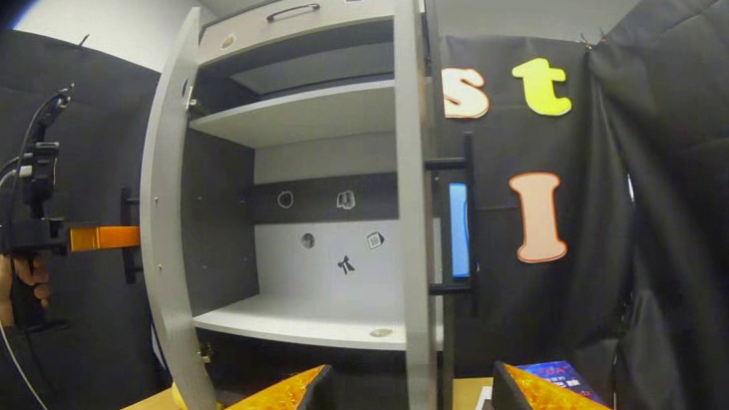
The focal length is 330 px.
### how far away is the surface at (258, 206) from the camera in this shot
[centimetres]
81.6 cm

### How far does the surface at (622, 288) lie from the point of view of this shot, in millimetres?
708 mm

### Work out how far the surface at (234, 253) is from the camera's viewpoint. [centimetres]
71.4 cm

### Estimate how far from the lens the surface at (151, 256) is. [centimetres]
45.1 cm

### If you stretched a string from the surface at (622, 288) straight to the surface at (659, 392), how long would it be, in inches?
15.8 in

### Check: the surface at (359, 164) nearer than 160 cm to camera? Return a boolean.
True

